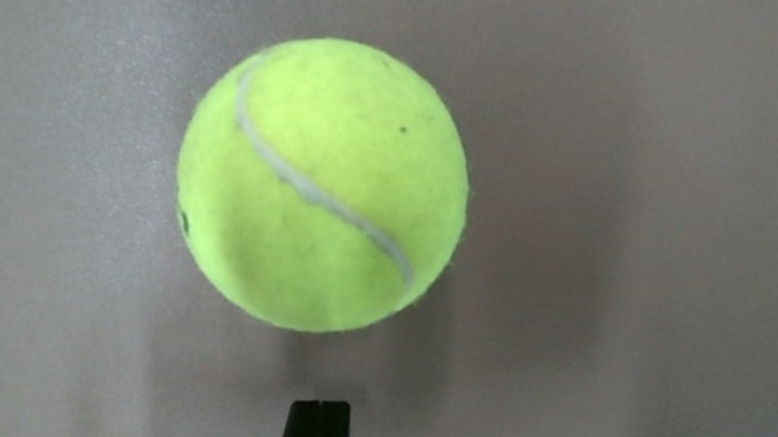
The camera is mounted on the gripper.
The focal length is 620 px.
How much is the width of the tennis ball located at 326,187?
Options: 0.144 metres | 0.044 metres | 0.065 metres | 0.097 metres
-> 0.065 metres
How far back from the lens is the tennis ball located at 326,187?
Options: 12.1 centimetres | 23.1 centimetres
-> 12.1 centimetres
